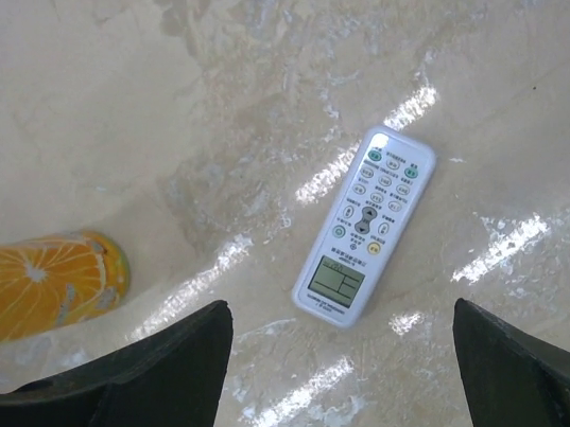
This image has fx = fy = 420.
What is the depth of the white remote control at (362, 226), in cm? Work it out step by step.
Physical size ≈ 12.9 cm
Opposite edges: (317, 316), (407, 137)
Size in the image = √((407 - 317)² + (316 - 137)²) = 200 px
Depth = focal length × physical size / size in the image = 420 × 12.9 / 200 = 27.1 cm
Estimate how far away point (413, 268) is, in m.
0.290
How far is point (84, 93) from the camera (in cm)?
30.0
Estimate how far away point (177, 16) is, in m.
0.286
